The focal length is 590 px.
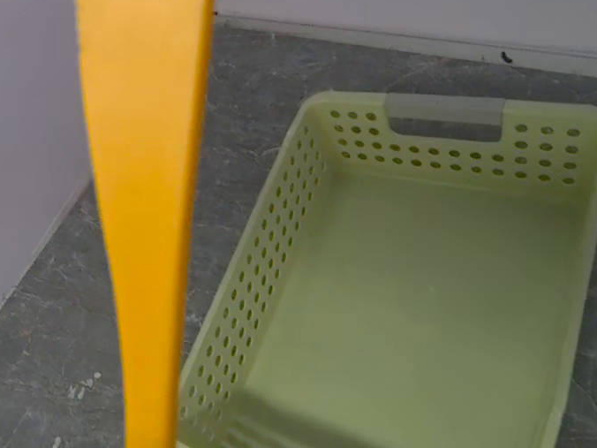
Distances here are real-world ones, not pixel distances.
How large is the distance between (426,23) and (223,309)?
0.354 meters

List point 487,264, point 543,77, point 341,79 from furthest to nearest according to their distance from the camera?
point 341,79 > point 543,77 > point 487,264

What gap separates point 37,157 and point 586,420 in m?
0.546

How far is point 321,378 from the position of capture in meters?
0.473

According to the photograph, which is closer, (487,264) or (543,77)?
(487,264)

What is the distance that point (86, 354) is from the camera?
0.536 meters

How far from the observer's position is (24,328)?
572 mm

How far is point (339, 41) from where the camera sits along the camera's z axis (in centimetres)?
67.1

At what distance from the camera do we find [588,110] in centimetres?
44.0

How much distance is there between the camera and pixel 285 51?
677mm

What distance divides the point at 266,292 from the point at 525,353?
17.9 centimetres

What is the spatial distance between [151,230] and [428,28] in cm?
62.0

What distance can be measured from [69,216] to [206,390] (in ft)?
0.994

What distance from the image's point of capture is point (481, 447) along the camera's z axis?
1.400ft

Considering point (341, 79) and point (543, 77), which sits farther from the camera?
point (341, 79)

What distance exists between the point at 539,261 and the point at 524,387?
8.8cm

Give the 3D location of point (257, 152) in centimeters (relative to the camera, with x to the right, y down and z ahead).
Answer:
(-4.7, -6.7, 61.0)

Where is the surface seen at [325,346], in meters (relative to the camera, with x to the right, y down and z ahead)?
(0.015, 0.090, 0.485)

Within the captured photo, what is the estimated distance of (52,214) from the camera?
2.203 feet

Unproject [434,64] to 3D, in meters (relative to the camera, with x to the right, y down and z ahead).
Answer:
(0.116, -0.138, 0.607)

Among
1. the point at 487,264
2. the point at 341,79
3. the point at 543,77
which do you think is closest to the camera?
the point at 487,264

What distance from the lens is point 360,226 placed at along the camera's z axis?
0.534 meters
